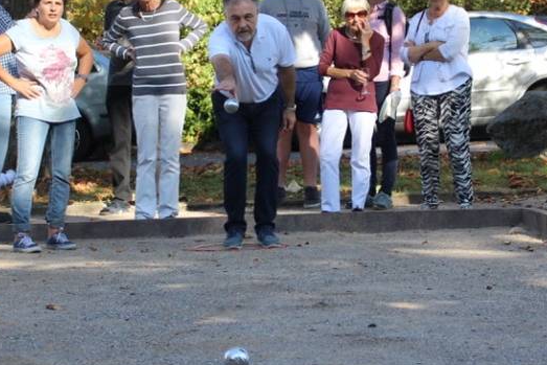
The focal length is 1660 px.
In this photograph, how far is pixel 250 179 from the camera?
57.6ft

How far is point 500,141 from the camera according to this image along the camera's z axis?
739 inches

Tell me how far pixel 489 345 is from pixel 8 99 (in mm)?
5954

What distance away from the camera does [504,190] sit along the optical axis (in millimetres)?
15686

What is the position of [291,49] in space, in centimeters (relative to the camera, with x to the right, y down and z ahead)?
(13, -98, 1218)

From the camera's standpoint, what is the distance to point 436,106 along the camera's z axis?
533 inches

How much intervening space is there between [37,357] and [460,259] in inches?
169

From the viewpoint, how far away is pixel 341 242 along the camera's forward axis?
12349mm

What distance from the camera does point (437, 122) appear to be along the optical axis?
13580 millimetres

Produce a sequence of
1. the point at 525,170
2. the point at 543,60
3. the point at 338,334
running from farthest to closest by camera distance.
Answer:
the point at 543,60
the point at 525,170
the point at 338,334

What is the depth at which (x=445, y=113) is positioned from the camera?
13477 mm

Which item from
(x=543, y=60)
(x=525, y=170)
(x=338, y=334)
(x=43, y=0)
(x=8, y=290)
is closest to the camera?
(x=338, y=334)

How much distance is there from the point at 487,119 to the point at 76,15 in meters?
6.13

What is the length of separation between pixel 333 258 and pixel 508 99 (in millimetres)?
10452

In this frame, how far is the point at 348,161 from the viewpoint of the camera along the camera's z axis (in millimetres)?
19438

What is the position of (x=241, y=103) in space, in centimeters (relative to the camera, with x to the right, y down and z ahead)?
(-23, -57, 1188)

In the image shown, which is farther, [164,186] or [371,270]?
[164,186]

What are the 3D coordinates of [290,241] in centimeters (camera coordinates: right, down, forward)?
(13, 44, 1249)

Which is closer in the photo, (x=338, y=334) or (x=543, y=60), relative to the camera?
(x=338, y=334)

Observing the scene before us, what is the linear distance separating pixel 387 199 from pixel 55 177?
3049 millimetres

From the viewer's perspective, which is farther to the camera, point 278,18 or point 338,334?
point 278,18

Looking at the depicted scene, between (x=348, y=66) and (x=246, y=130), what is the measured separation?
61.9 inches

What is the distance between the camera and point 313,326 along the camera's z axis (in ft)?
26.9
